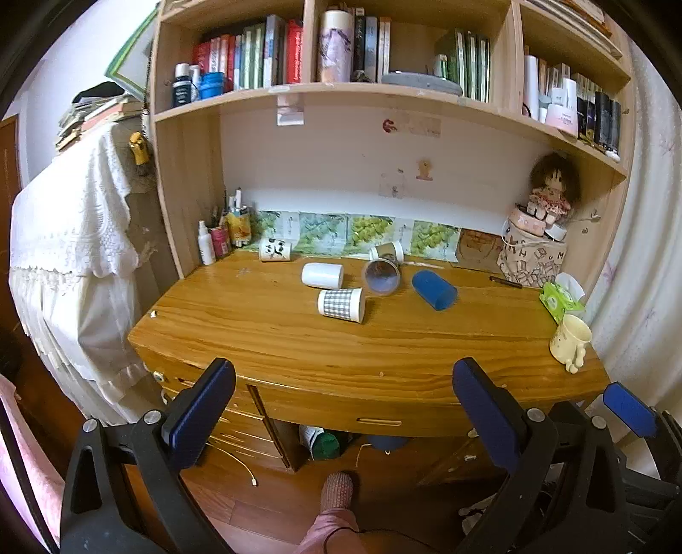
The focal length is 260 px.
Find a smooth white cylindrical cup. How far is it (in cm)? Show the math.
Location: (323, 275)
Edge pixels: (301, 274), (342, 277)
Size in pixels = sqrt((342 - 301)^2 + (277 - 274)^2) = 41 px
Real size ≈ 9.8 cm
Depth = focal length * real size / size in pixels = 260 * 9.8 / 41 = 62.1 cm
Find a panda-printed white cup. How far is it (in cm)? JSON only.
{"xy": [275, 249], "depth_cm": 69.2}
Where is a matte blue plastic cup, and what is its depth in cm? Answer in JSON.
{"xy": [434, 290], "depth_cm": 55.6}
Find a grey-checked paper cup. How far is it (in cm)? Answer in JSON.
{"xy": [341, 304], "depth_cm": 49.9}
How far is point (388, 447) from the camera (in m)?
0.893
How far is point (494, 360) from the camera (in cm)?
43.7
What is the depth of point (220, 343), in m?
0.458
